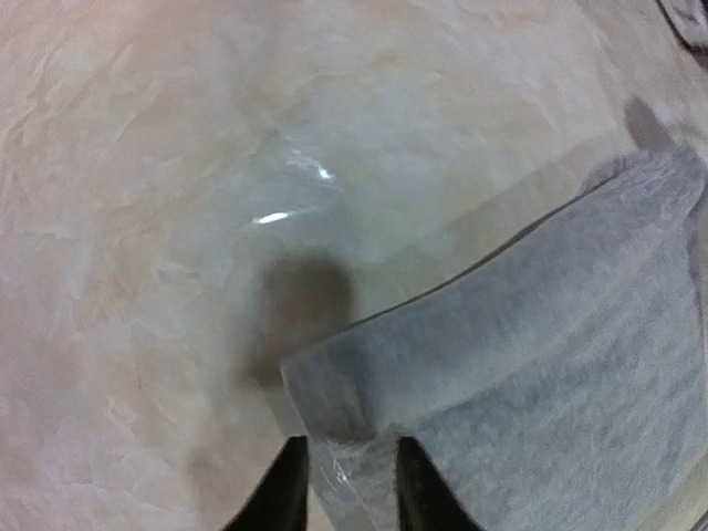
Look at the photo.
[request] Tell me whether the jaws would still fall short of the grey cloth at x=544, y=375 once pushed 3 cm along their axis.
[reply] Yes
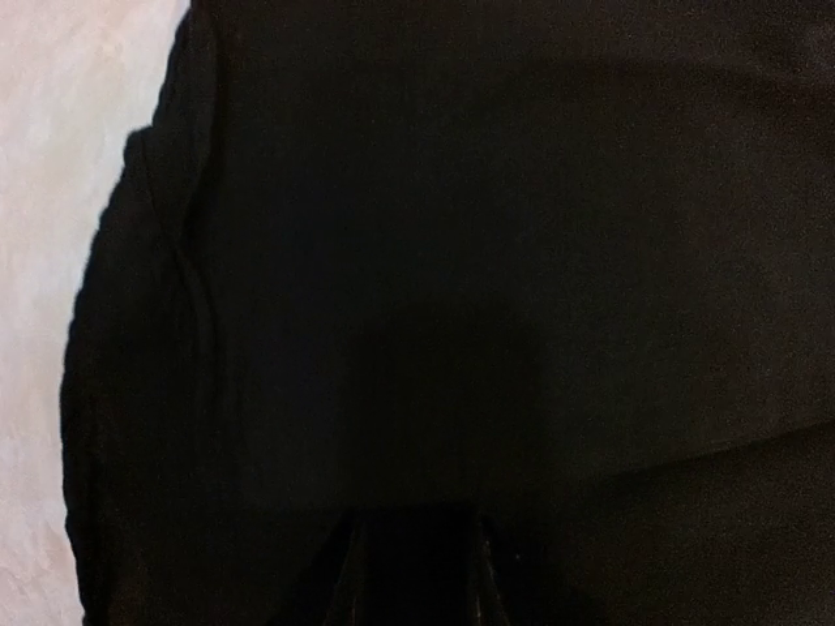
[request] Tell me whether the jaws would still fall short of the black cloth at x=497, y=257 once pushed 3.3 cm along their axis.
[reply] No
